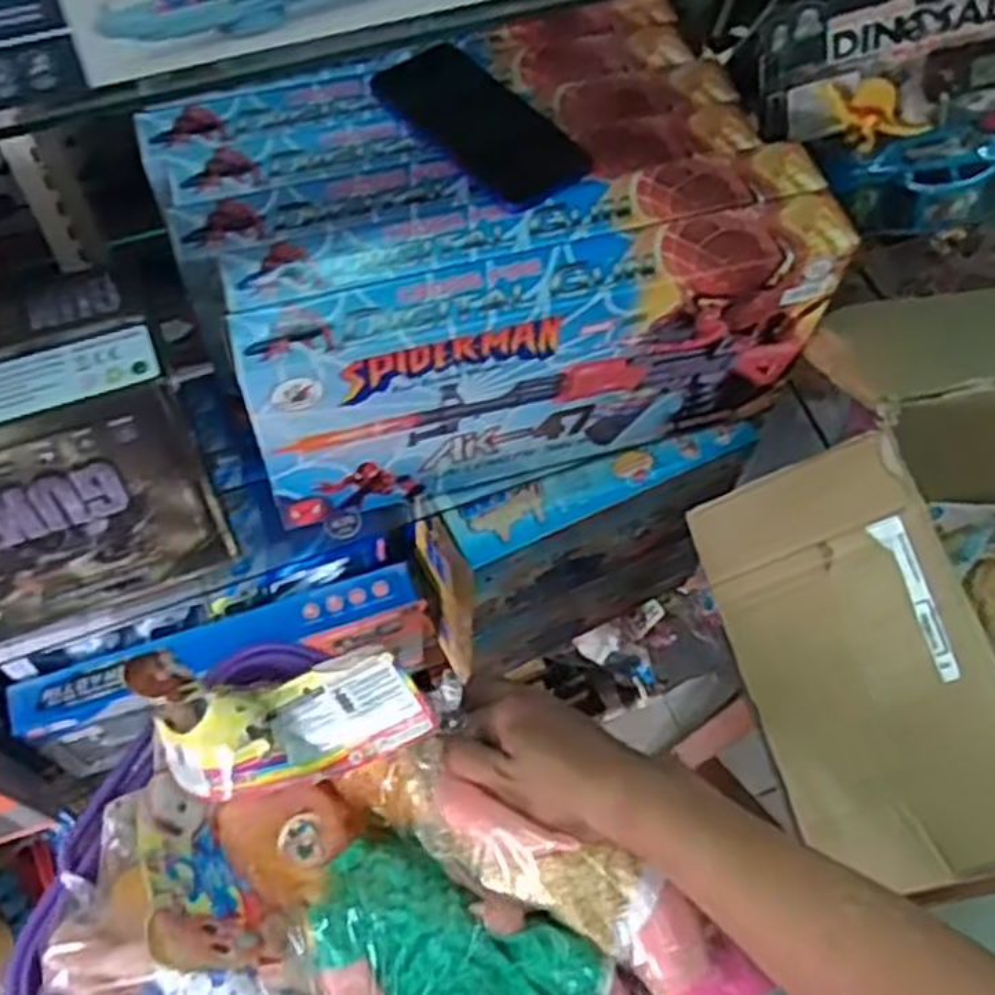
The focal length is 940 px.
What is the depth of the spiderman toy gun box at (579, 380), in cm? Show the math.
Edge pixels: (241, 388), (857, 244)
Actual span across the line of sight ≈ 45.2 cm
Span in the image = √((857 − 241)² + (388 − 244)²) = 633 px
Depth = focal length × actual span ÷ span in the image = 940 × 45.2 ÷ 633 = 67.1 cm
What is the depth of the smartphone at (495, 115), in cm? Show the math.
Edge pixels: (400, 62), (562, 189)
Actual span across the line of sight ≈ 14.3 cm
Span in the image = √((562 − 400)² + (189 − 62)²) = 206 px
Depth = focal length × actual span ÷ span in the image = 940 × 14.3 ÷ 206 = 65.3 cm
